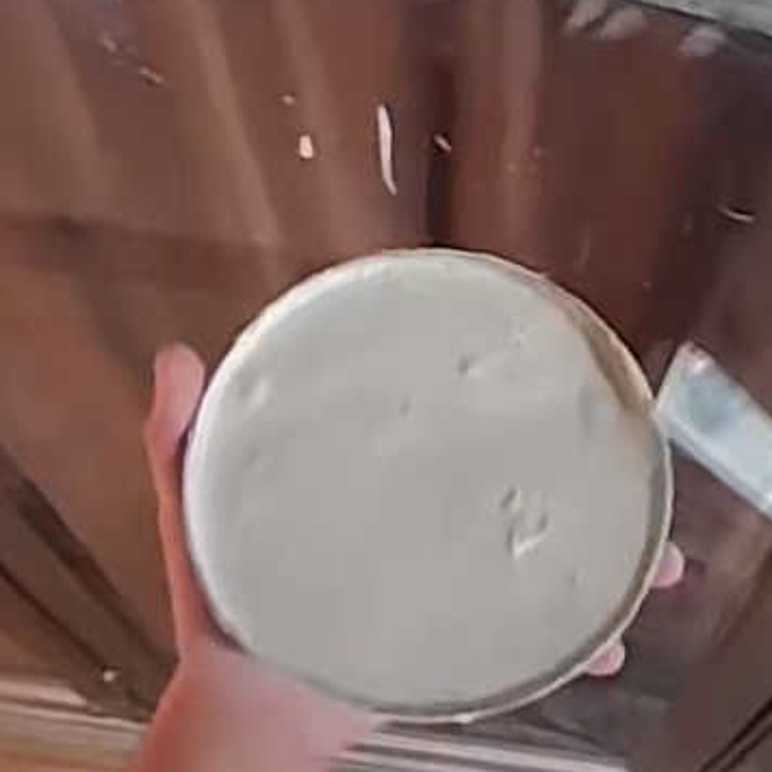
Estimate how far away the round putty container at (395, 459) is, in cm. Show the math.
Edges: (180, 486), (672, 486)
Real size ≈ 15.9 cm
Size in pixels = 672 − 180 = 492 px
Focal length ≈ 1230 px
Distance = focal length × real size / size in pixels = 1230 × 15.9 / 492 = 39.8 cm
